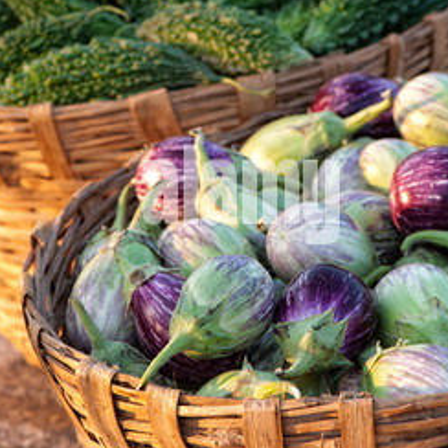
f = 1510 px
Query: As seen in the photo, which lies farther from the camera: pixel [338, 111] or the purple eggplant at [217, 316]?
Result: pixel [338, 111]
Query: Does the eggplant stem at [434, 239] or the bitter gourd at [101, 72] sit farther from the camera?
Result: the bitter gourd
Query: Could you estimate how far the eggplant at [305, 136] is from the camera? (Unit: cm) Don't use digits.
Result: ninety-nine centimetres
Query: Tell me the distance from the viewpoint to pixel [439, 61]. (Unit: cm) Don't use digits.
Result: one hundred seventeen centimetres
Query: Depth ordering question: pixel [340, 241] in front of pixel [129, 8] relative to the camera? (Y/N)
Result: Y
